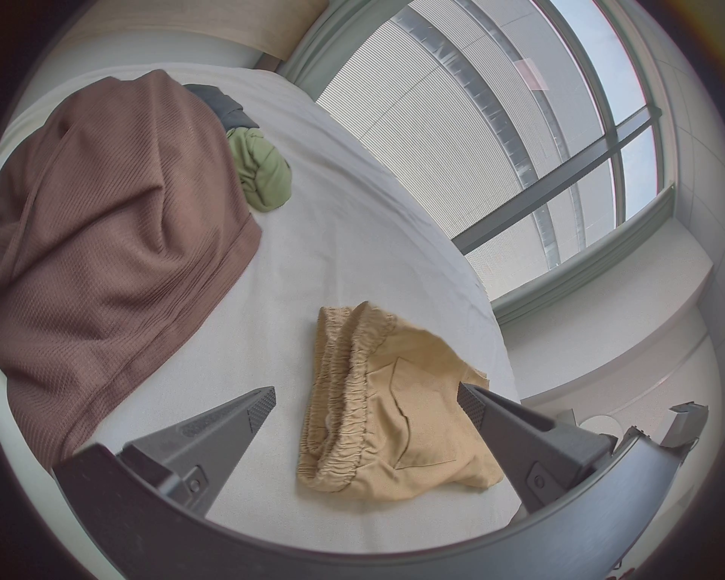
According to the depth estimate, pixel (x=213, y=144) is 6 inches from the camera.
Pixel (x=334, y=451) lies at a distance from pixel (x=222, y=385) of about 4 inches.
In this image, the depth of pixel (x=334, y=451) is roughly 4 inches.
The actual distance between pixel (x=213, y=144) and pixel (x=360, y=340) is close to 10 inches.
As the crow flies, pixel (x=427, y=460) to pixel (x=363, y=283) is 9 inches.
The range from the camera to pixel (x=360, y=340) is 6 inches.
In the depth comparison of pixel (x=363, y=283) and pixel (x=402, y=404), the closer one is pixel (x=402, y=404).
